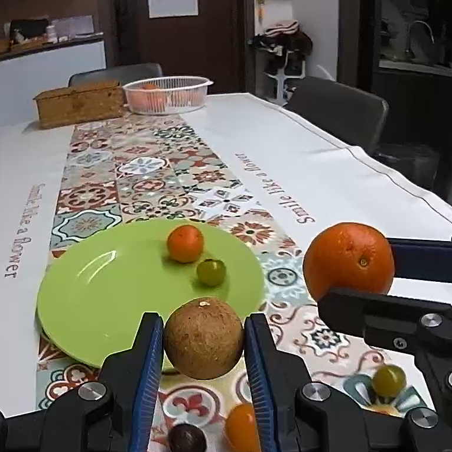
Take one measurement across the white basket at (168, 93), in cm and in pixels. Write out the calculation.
Real span ≈ 24.1 cm
Edges: (124, 96), (207, 93)
Span in pixels = √((207 − 124)² + (96 − 93)²) = 83 px
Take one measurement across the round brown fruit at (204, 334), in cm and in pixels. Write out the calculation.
Real span ≈ 2.8 cm
Edges: (204, 298), (204, 380)
Span in pixels = 380 − 298 = 82 px
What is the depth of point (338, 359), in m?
0.275
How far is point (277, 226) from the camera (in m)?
0.458
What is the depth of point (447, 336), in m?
0.086
